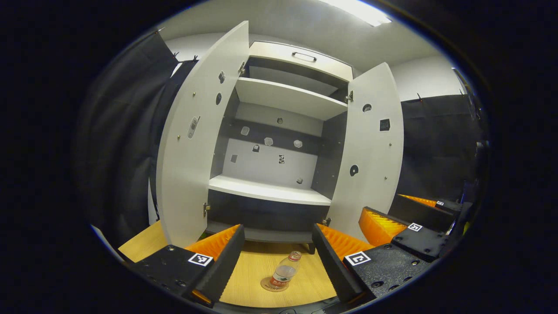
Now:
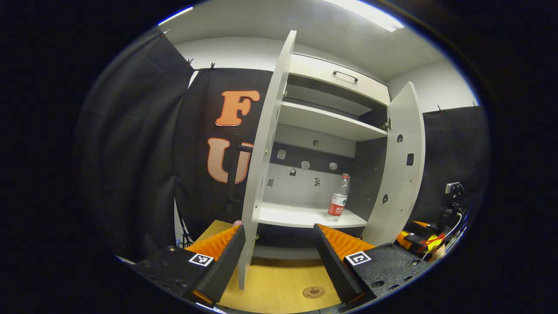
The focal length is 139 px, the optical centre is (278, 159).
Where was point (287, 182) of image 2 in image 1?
[251, 158]
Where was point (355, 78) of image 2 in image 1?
[314, 58]
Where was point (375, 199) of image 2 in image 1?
[338, 173]
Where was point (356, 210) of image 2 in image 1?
[321, 190]
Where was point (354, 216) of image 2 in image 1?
[319, 195]
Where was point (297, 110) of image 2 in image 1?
[255, 84]
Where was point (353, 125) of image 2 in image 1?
[311, 98]
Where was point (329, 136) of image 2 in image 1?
[294, 115]
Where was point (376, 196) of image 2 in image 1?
[338, 171]
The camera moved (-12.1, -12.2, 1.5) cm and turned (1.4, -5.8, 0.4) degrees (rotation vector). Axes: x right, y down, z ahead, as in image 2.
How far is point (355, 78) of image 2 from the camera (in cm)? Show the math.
Same point in image 1: (314, 58)
Lens distortion: too large to triangulate
Estimated depth ≈ 44.0 cm
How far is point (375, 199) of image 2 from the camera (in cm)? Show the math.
Same point in image 1: (338, 173)
Lens distortion: too large to triangulate
Estimated depth ≈ 47.0 cm
